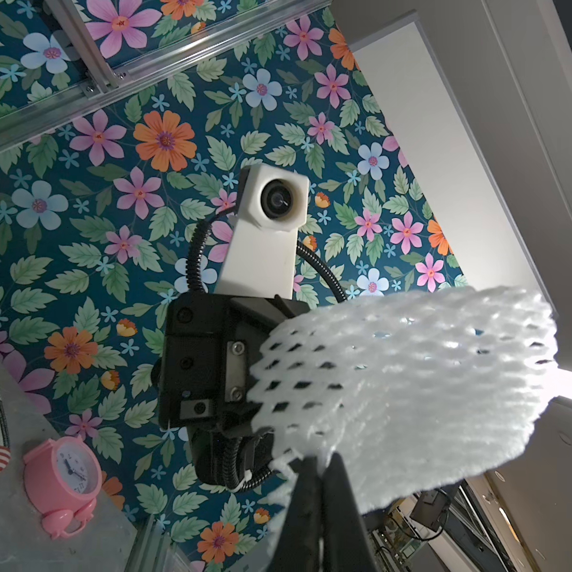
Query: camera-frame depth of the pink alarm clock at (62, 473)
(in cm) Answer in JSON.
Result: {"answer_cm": 49.2}
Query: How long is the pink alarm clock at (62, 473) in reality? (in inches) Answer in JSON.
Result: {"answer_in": 5.7}
